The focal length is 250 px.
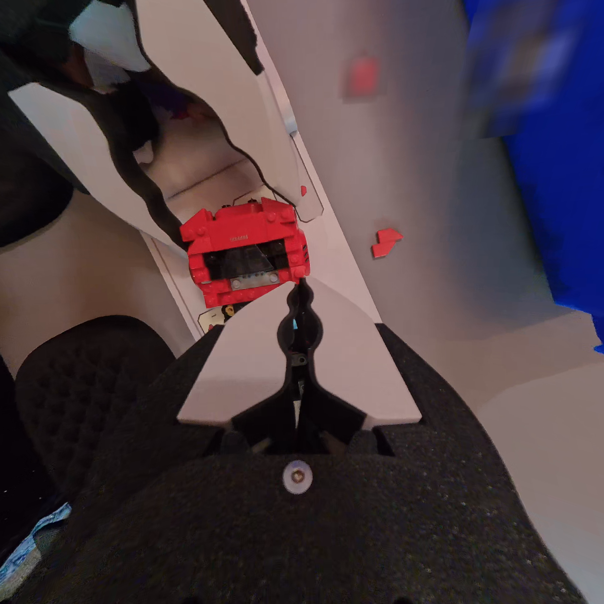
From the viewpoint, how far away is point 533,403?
0.169 meters

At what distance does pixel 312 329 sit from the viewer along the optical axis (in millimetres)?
98

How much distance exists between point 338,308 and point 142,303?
0.515 feet

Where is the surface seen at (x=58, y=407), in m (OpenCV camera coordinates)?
(-0.176, 0.076, 0.184)

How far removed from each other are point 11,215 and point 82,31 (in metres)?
0.141

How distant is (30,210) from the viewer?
173 mm

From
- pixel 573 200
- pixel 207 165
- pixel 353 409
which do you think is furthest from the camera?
pixel 207 165

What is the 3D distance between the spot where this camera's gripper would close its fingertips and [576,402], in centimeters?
19.6

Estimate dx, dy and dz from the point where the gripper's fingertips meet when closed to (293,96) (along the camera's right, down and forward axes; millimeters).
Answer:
(-4, -118, 14)

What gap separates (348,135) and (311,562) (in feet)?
0.618

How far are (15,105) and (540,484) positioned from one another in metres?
0.352

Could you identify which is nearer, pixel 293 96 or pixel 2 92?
pixel 2 92

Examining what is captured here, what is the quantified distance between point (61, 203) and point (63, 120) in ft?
0.347

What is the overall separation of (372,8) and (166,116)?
0.447 feet

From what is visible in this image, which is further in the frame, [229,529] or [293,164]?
[293,164]

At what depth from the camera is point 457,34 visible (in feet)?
0.474

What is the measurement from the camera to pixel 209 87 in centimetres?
9.6

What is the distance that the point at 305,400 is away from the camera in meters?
0.179

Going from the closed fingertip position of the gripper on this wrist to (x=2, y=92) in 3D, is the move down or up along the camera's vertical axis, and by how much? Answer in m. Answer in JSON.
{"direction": "up", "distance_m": 0.070}

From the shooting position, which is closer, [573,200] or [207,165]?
[573,200]

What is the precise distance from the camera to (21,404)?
0.614 ft

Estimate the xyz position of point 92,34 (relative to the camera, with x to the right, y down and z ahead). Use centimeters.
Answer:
(-8.3, -10.6, 10.1)

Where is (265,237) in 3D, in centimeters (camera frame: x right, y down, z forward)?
(-2.0, -3.5, 13.9)

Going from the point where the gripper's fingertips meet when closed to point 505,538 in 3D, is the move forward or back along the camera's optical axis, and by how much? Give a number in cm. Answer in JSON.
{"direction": "back", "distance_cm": 10.0}

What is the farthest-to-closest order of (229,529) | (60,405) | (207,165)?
(60,405)
(207,165)
(229,529)

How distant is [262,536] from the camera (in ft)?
0.139

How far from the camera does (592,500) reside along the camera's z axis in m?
0.173
